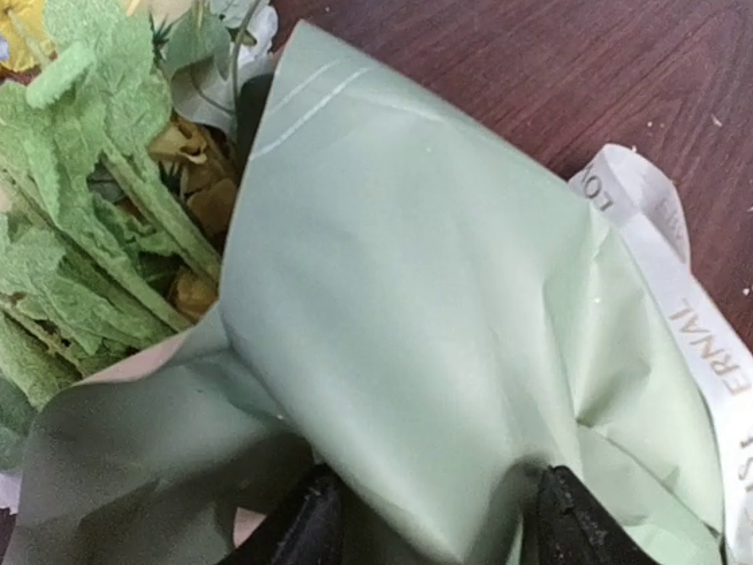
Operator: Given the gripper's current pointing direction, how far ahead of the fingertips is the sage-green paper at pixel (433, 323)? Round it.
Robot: Roughly 1 centimetre.
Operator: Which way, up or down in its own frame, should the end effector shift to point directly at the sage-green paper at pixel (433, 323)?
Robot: You'd move up.
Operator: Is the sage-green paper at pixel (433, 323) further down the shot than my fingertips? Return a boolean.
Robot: False.
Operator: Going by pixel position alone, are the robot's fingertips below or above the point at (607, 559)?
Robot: The robot's fingertips appear above the point at (607, 559) in the photo.
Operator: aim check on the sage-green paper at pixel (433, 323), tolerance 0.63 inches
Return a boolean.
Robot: False
